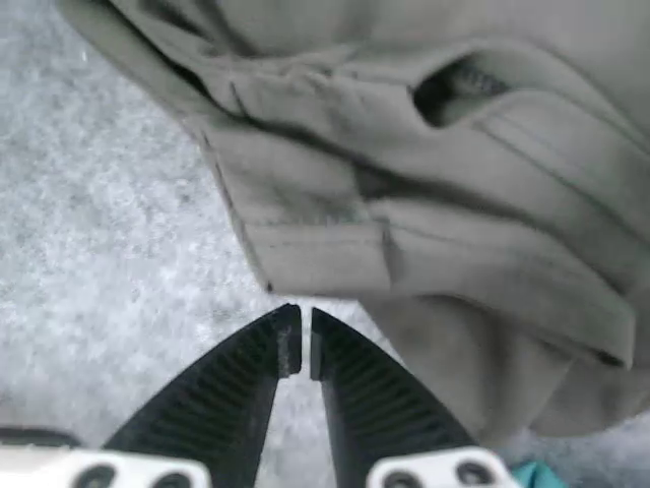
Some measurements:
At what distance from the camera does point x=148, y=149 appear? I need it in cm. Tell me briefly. The camera is 14.0 cm from point x=148, y=149.
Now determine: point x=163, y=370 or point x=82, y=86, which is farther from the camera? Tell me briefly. It's point x=163, y=370.
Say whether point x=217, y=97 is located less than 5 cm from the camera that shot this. No
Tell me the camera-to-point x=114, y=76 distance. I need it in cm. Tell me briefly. It's 13.0 cm away.
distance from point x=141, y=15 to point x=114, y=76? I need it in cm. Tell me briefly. Roughly 2.2 cm.
